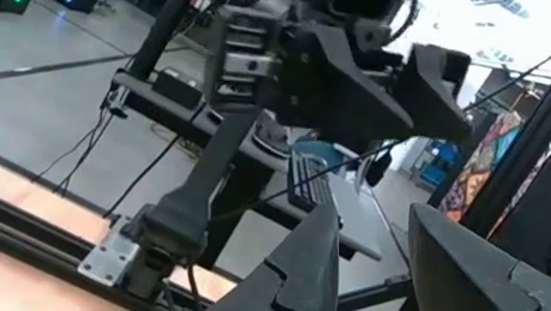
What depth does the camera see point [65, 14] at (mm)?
Its depth is about 5153mm.
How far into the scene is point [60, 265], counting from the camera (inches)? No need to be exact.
Around 24in.
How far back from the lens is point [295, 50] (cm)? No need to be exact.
25cm.
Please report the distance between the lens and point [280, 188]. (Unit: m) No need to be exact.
Around 1.17m.
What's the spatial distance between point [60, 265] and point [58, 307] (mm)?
61mm
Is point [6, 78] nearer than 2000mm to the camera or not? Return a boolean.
False
